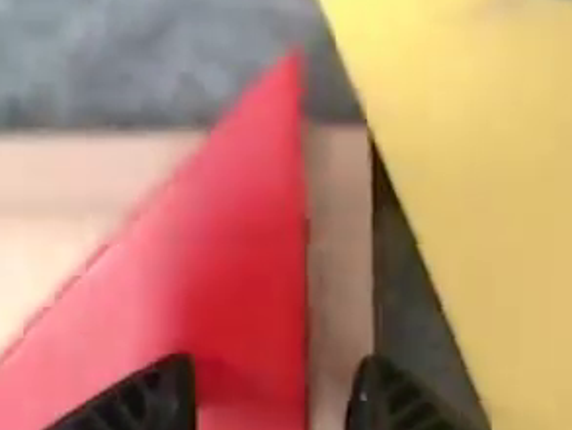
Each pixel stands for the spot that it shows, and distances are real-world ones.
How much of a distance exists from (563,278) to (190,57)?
6.1cm

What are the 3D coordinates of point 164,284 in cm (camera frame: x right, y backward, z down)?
(-1.8, -12.6, 1.0)

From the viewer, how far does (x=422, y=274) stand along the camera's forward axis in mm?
131

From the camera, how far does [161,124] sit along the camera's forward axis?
0.432 feet

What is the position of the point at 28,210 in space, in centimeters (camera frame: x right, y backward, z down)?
(-3.8, -12.8, -0.1)

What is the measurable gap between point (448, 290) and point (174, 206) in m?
0.04

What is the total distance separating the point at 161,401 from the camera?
0.11m

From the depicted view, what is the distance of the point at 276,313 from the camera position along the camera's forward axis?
126mm

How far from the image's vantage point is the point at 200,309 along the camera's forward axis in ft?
0.42

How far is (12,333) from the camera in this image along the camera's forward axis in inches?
5.33

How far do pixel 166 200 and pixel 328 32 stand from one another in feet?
0.11

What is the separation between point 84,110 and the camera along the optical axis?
5.20 inches

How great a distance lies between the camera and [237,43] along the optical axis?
13.0 cm

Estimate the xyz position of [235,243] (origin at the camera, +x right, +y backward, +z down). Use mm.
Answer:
(-7, -124, 4)

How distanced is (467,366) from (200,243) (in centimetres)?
4.1

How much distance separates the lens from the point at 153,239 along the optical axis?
125 millimetres

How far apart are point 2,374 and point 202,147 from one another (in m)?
0.05
